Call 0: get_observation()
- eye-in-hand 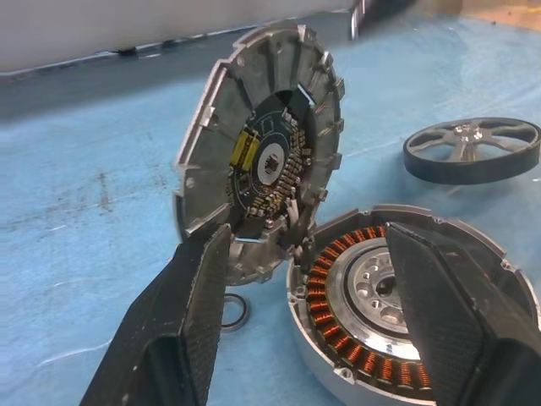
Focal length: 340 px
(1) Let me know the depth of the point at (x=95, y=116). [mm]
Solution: 367
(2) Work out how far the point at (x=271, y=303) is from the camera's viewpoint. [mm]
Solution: 167
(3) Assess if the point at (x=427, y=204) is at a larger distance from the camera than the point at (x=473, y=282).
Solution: Yes.
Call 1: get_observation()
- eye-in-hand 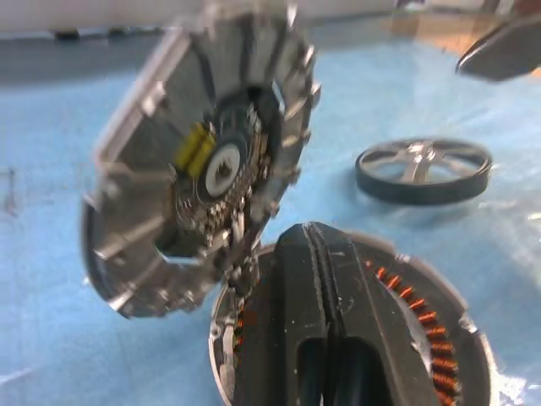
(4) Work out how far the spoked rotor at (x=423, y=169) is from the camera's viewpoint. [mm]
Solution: 206
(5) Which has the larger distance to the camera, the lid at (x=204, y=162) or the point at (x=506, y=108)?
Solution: point at (x=506, y=108)
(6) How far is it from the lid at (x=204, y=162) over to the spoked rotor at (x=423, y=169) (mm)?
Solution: 163
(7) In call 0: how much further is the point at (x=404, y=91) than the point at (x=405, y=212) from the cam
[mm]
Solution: 192
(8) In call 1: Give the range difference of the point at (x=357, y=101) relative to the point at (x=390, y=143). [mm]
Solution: 113
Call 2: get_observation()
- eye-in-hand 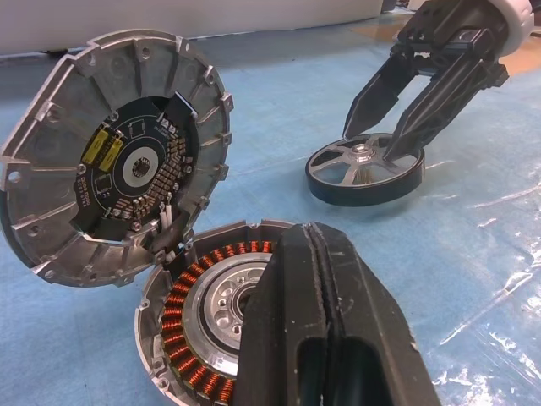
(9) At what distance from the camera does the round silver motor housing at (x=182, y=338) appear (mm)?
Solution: 129
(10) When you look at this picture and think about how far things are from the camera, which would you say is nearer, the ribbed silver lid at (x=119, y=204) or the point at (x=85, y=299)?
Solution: ribbed silver lid at (x=119, y=204)
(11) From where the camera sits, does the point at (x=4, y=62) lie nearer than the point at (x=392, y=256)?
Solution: No.
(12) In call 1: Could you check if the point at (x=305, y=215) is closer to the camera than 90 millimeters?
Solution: No.
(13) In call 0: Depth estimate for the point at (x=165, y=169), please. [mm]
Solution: 271
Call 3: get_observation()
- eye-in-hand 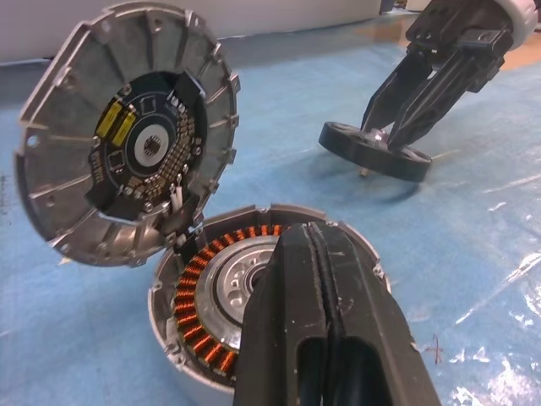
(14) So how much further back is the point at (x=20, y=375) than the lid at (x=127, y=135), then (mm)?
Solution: 22
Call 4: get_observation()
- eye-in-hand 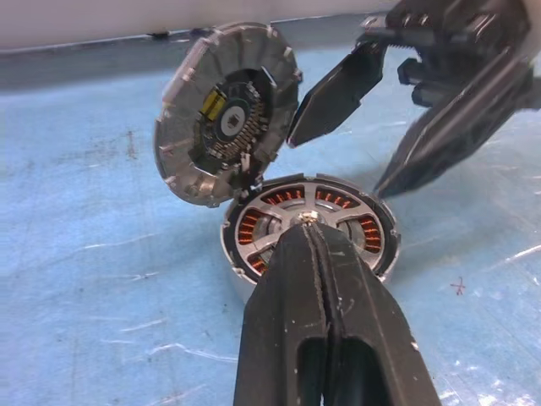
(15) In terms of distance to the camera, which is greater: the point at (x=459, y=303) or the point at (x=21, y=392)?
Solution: point at (x=459, y=303)
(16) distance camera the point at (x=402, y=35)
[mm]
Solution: 159
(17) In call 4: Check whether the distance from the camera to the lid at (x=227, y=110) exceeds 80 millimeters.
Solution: Yes.
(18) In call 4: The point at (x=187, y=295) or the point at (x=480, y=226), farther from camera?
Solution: point at (x=480, y=226)
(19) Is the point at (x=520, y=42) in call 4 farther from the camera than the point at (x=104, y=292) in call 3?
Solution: No.
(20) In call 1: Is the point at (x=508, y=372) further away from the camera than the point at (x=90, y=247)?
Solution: Yes.
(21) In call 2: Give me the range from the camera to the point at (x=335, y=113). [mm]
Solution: 363
